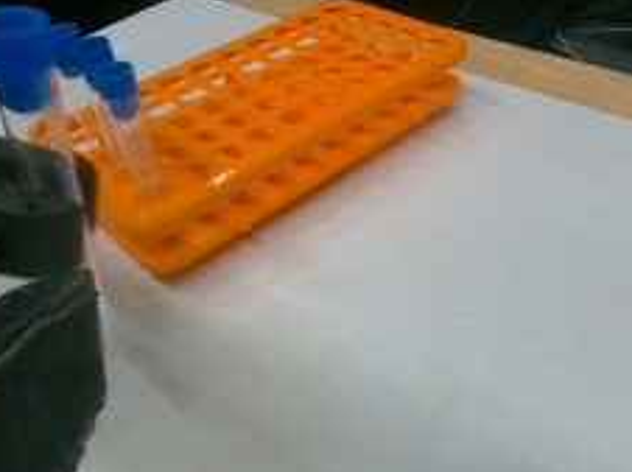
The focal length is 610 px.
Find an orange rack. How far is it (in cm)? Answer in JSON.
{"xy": [269, 113], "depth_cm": 33.0}
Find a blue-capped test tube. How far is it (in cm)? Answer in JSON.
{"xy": [113, 76], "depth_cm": 24.0}
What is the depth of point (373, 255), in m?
0.312
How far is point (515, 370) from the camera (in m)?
0.255
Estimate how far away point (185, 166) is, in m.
0.302
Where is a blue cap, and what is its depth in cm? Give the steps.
Pixel: (6, 29)
Endpoints: (3, 5), (20, 110)
Size in pixels = sqrt((20 - 3)^2 + (110 - 5)^2) = 106 px
Real size ≈ 2.3 cm
Depth = focal length * real size / size in pixels = 610 * 2.3 / 106 = 13.2 cm
